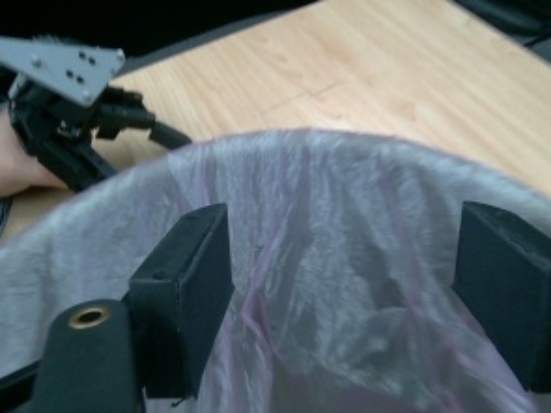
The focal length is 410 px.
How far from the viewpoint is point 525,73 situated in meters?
0.427

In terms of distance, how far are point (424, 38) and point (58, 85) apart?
0.400 metres

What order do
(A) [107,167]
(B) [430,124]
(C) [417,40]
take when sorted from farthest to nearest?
1. (C) [417,40]
2. (B) [430,124]
3. (A) [107,167]

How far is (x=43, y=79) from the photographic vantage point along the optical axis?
0.943 ft

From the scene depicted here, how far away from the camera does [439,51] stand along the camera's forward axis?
1.521 ft

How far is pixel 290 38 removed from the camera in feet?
1.662

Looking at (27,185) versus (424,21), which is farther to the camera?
(424,21)

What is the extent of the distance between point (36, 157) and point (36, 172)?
3.3 cm

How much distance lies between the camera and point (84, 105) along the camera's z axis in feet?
0.993

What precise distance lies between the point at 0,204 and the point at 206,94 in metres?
0.226

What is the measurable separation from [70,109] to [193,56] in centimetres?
22.5

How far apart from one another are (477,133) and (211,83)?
0.295m

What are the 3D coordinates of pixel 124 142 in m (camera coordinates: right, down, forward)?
(-0.157, -0.067, 0.438)

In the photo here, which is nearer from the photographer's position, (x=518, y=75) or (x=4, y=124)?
(x=4, y=124)

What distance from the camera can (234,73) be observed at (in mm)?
481

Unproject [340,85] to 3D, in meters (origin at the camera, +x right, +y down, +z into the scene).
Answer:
(0.074, -0.136, 0.449)

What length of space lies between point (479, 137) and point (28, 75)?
380 millimetres

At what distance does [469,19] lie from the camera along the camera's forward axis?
49.1cm

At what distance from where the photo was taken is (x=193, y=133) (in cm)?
43.2

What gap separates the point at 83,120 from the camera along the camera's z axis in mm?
327

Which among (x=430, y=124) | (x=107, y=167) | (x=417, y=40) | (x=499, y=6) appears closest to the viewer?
(x=107, y=167)

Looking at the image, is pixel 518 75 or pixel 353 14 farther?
pixel 353 14

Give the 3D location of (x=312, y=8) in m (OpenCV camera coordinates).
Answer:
(0.051, -0.266, 0.538)
